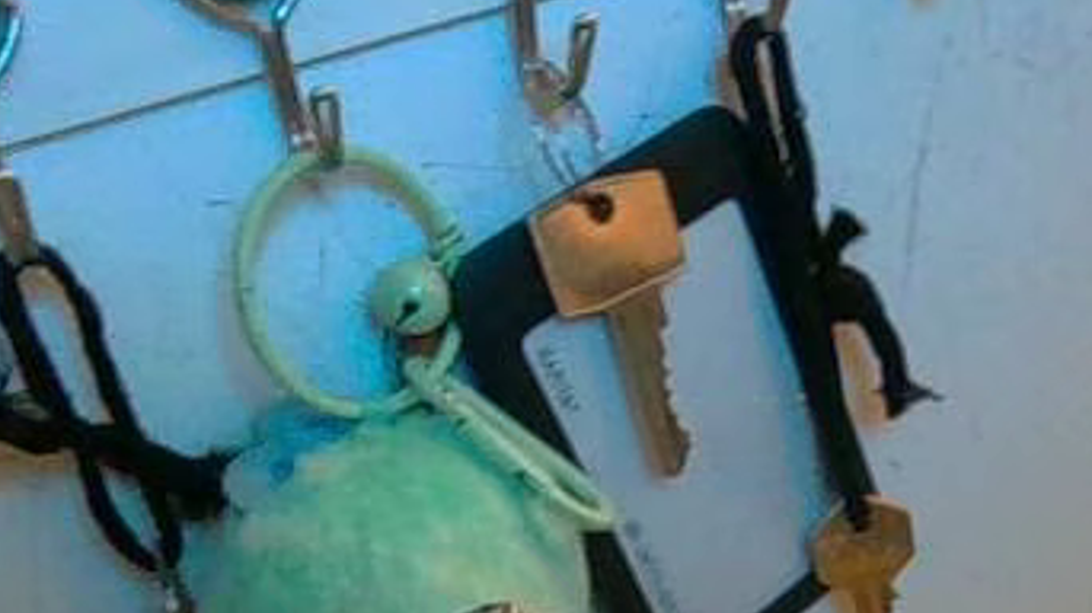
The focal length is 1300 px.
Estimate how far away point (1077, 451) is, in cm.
31.2
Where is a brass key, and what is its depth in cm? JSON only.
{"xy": [608, 237], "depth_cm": 22.2}
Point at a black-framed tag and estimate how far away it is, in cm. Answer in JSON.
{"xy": [700, 573], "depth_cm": 26.1}
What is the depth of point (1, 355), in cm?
18.8
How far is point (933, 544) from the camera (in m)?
0.296
